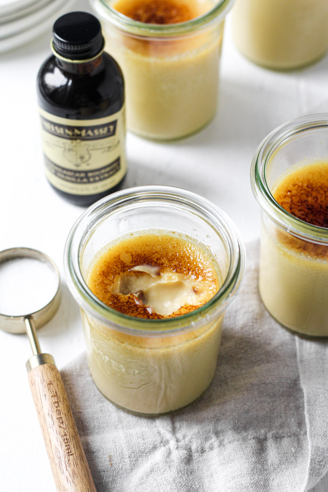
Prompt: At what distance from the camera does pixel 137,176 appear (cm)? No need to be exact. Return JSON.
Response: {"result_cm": 45}

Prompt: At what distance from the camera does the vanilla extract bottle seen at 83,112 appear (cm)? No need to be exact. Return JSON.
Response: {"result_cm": 38}

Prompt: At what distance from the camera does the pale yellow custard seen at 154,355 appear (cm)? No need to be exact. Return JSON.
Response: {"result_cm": 33}

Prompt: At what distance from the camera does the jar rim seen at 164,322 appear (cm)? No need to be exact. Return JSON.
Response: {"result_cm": 31}

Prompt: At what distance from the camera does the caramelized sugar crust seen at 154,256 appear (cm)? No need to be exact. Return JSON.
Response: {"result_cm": 36}

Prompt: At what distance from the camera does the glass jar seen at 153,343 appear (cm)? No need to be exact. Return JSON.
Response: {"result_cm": 32}

